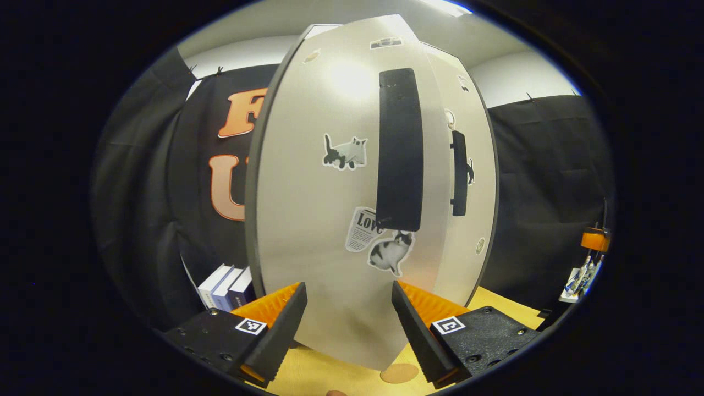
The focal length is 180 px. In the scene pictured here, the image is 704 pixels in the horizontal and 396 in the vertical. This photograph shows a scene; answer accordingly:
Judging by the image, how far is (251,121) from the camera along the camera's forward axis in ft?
2.02

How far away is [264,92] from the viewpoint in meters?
0.63

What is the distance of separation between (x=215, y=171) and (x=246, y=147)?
18.3 cm

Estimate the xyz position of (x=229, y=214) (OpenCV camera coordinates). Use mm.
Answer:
(-518, 73, 621)

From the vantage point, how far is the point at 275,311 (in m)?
0.09

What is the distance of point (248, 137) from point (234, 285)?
0.64 metres

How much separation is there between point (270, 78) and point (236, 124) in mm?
357

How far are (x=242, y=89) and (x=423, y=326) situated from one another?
1.07 meters

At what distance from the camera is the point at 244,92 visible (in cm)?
60.0

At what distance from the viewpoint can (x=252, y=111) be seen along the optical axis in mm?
615

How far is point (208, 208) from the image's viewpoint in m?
0.59

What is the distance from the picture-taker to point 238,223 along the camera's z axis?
632mm

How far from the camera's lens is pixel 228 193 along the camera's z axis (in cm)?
61.2

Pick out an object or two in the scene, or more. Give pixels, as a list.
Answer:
- tall dark handle (400,148)

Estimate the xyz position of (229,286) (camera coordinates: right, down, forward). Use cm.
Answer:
(-26.4, 21.3, 26.9)
